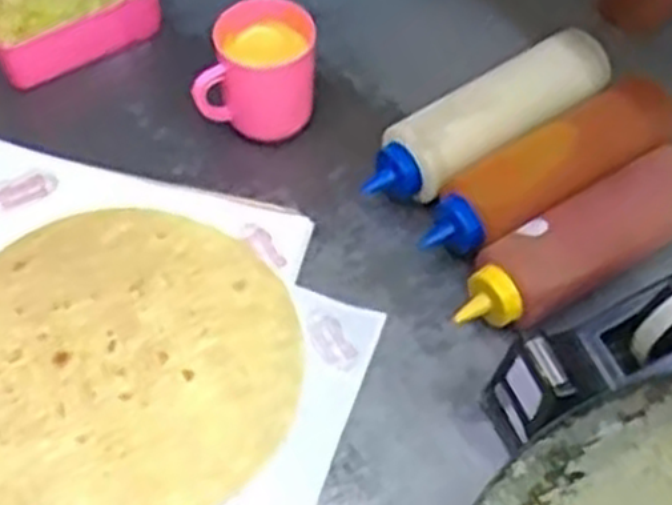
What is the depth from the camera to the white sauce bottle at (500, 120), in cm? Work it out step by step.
Edge pixels: (364, 192), (596, 40)
True size across the line of sight ≈ 20.4 cm
Size in the image = √((596 − 364)² + (192 − 40)²) = 277 px
Focal length ≈ 1030 px
Distance from the camera = focal length × true size ÷ size in the image = 1030 × 20.4 ÷ 277 = 75.9 cm
